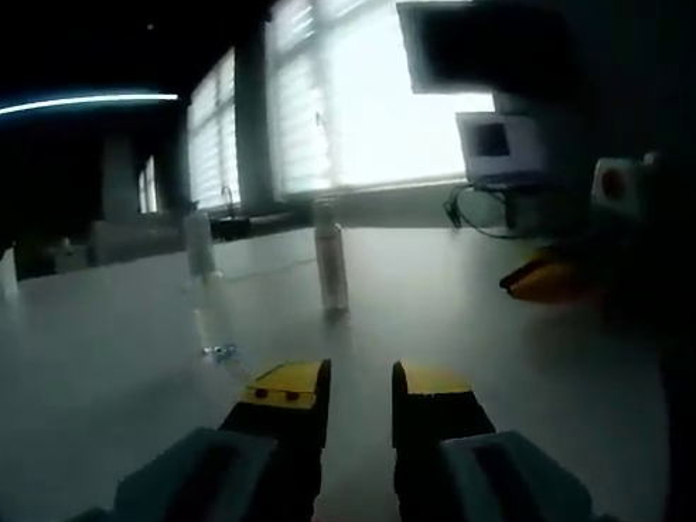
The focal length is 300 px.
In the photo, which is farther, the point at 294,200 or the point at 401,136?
the point at 294,200

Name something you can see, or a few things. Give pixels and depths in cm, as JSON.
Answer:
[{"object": "bottle", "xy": [331, 262], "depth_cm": 31.8}]

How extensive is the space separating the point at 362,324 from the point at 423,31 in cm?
94.3

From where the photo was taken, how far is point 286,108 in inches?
79.80

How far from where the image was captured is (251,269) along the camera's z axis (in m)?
0.716

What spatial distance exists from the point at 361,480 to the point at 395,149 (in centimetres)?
157.9

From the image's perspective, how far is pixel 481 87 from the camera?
2.576 ft

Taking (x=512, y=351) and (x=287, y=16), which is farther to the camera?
(x=287, y=16)

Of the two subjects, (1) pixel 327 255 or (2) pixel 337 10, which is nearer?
(1) pixel 327 255

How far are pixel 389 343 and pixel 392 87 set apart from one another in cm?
154.1

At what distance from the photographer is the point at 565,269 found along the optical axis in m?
0.200

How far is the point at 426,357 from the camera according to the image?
0.756 ft

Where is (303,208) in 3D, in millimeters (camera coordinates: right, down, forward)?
(-320, -373, 2133)

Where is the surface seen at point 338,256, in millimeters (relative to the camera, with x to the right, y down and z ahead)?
(-10, -4, 318)

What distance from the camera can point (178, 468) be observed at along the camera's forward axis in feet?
0.162

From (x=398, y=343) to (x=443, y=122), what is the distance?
1.321 meters

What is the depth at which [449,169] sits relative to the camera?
1.332m

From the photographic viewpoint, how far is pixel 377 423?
16.0 centimetres
